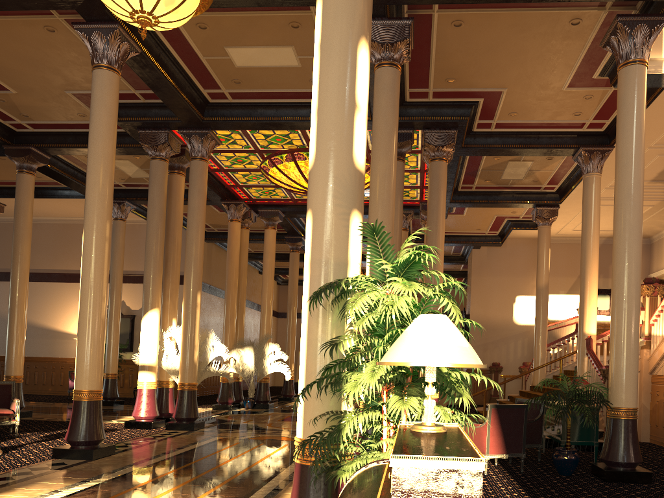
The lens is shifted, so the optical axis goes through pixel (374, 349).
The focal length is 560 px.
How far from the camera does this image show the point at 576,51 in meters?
8.54

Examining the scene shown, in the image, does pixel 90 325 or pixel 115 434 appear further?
pixel 115 434

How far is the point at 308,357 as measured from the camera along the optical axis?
3328 mm

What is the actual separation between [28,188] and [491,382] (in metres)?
13.2

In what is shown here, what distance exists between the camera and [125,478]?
6396mm

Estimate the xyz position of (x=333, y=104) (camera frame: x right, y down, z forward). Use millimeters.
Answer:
(-273, -1447, 3334)

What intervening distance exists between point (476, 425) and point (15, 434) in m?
7.56

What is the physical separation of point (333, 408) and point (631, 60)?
6.67 metres

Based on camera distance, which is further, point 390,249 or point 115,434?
point 115,434

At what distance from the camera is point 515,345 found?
69.6 feet

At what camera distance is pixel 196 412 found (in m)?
11.1

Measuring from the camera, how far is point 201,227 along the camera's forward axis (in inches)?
441

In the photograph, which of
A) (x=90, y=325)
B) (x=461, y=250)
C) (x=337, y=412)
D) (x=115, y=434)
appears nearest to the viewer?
(x=337, y=412)

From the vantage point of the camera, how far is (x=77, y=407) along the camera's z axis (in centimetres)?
761

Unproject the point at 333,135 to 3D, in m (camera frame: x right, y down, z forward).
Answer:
(-0.27, -1.26, 3.33)

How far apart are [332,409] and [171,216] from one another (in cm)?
1018

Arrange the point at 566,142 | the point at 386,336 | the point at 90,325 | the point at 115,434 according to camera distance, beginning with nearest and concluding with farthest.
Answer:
the point at 386,336 < the point at 90,325 < the point at 115,434 < the point at 566,142

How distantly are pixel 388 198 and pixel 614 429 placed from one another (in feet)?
13.8

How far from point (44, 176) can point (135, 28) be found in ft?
29.6

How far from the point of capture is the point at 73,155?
1349cm

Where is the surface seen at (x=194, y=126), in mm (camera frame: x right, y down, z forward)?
(-3584, -4321, 10941)

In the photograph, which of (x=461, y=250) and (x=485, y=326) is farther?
(x=461, y=250)

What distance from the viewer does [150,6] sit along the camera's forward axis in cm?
500
